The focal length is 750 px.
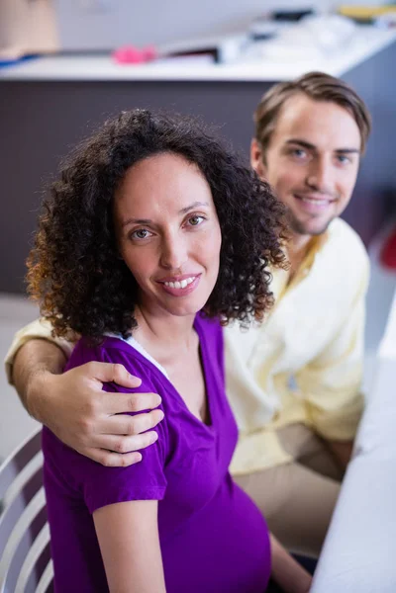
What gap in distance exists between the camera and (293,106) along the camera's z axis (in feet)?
4.27

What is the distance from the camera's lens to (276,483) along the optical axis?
1318 millimetres

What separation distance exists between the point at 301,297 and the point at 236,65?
4.07 feet

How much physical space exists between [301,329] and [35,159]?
5.36 feet

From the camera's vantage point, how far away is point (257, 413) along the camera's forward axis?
1.34 metres

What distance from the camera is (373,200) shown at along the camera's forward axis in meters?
3.05

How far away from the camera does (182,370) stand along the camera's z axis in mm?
982

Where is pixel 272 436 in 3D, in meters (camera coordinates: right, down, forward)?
(0.14, 0.26, 1.38)

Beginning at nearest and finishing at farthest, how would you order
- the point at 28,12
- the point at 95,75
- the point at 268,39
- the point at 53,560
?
the point at 53,560
the point at 95,75
the point at 268,39
the point at 28,12

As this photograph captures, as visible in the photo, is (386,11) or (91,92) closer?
(91,92)

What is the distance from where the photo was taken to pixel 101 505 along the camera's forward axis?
2.61 ft

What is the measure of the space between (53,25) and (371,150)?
1.88 metres

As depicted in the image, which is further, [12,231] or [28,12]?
[28,12]

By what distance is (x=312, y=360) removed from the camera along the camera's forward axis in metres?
1.40

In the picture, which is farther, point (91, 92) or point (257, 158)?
point (91, 92)

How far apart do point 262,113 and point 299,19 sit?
6.70 ft

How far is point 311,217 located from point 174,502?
22.9 inches

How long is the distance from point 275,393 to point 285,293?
207 millimetres

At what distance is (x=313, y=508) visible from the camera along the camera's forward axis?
1269 mm

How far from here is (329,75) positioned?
129 cm

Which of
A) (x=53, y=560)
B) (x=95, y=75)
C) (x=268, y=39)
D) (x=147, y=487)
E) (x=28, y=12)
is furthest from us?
(x=28, y=12)

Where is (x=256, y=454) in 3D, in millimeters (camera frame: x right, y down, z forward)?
(106, 284, 1347)

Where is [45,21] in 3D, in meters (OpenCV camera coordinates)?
(-0.77, -1.38, 3.76)
